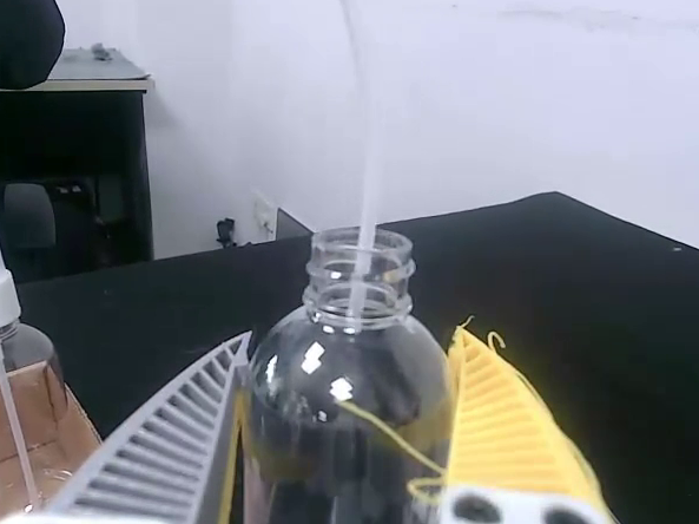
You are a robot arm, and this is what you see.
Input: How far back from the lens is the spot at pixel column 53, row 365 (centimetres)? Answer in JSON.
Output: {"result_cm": 20.9}
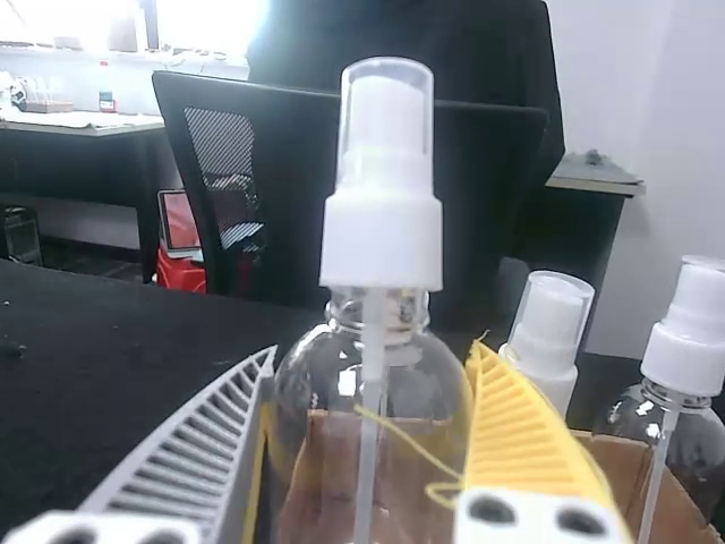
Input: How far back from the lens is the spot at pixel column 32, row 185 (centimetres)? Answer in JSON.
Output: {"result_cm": 240.5}
